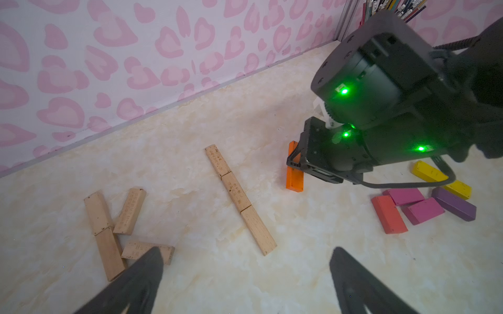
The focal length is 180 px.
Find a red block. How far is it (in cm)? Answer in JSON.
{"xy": [389, 214], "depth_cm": 31.0}
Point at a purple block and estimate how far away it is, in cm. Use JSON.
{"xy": [453, 203], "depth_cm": 31.9}
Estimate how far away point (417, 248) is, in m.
0.295
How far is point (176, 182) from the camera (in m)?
0.357
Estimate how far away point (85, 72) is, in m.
0.358
